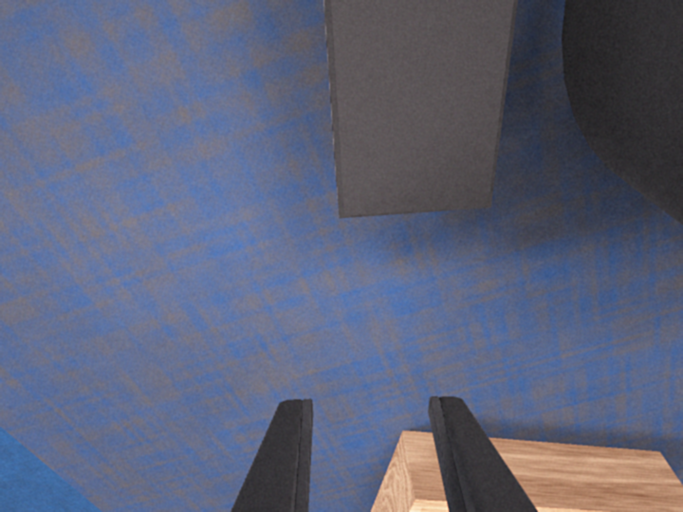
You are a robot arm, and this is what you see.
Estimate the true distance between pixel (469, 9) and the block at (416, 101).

1.6cm

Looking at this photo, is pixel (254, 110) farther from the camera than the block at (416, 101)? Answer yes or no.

yes

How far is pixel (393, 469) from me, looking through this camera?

18.2cm

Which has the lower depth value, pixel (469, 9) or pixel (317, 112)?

pixel (469, 9)

